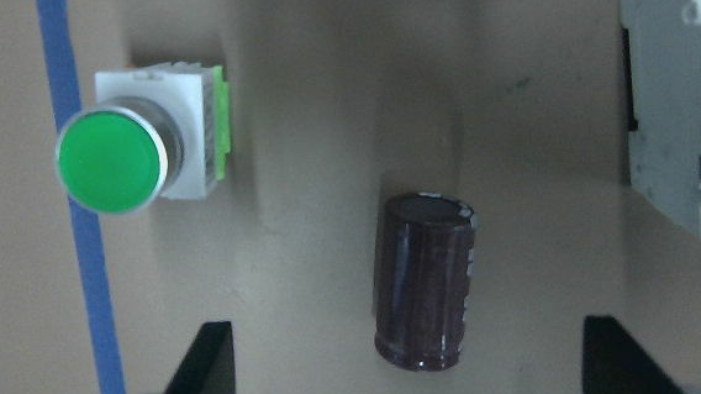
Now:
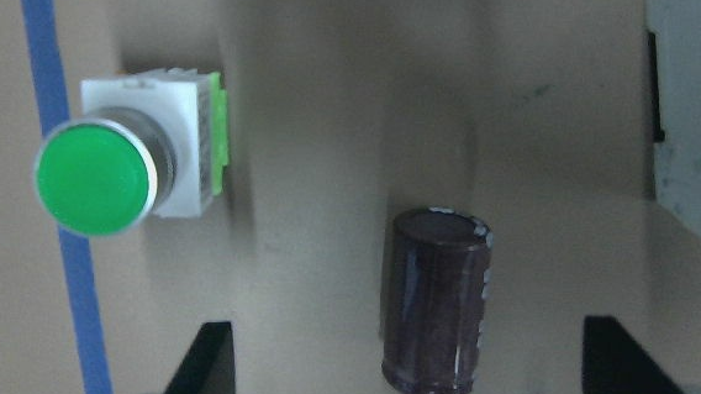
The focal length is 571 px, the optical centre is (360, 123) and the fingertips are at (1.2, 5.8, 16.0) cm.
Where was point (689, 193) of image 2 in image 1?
[659, 177]
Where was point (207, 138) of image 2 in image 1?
[211, 127]
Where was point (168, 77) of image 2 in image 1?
[175, 69]
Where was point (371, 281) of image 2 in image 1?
[364, 261]
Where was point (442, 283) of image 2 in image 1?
[430, 260]
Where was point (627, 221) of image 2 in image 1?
[604, 205]
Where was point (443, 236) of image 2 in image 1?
[431, 217]
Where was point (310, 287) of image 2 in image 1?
[307, 267]
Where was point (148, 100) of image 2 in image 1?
[157, 91]
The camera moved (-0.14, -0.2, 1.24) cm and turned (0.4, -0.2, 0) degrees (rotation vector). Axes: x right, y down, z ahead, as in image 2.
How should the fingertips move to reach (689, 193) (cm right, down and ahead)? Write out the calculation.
Match in image 1: (659, 177)
Lens distortion: small
With the camera's turn undone = (659, 177) rotated by (-0.4, 0.2, 0) degrees = (662, 181)
Disparity in x = 662 - 689 = -27 px
Pixels from centre = 662 - 360 = 302 px
Depth = (focal length · move right - pixels from centre · move ahead) / disparity = (571 · (-0.14) - 302 · 1.24) / (-27) = (-79.94 - 374.48) / (-27) = -454.42 / (-27) = 16.8 cm
Right of the camera = (x - centre x) · depth / focal length = (689 - 360) · 16.8 / 571 = 9.7 cm
Down from the camera = (y - centre y) · depth / focal length = (193 - 123) · 16.8 / 571 = 2.1 cm
From the fingertips = (right, down, depth) - fingertips = (9.7, 2.1, 16.8) - (1.2, 5.8, 16.0) = (8.5, -3.7, 0.8) cm
Is that point where the fingertips would close? no
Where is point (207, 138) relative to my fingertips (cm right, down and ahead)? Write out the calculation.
Match in image 1: (211, 127)
Lens distortion: small
With the camera's turn undone = (211, 127) rotated by (-0.4, 0.2, 0) degrees = (213, 131)
Disparity in y = 131 - 138 = -7 px, too small to triangulate
Estimated depth ≈ 15.6 cm
Right of the camera = (x - centre x) · depth / focal length = (207 - 360) · 15.6 / 571 = -4.2 cm
Down from the camera = (y - centre y) · depth / focal length = (138 - 123) · 15.6 / 571 = 0.4 cm
From the fingertips = (right, down, depth) - fingertips = (-4.2, 0.4, 15.6) - (1.2, 5.8, 16.0) = (-5.4, -5.4, -0.4) cm
Is that point where the fingertips would close? no
